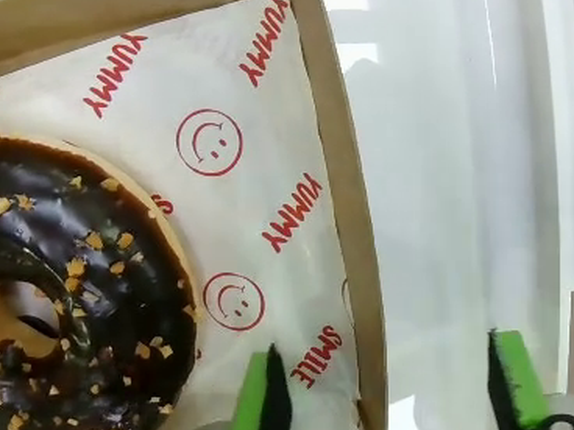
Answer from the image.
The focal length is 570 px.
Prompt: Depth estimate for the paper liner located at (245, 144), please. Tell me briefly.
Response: Roughly 14.1 centimetres.

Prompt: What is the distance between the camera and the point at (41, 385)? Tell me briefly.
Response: Depth: 13.8 centimetres.

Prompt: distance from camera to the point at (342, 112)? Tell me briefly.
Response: 12.4 centimetres, roughly.

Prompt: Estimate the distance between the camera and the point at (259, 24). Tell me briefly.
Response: Around 12.9 centimetres.

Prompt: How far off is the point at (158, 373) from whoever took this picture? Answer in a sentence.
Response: It's 13.7 centimetres away.

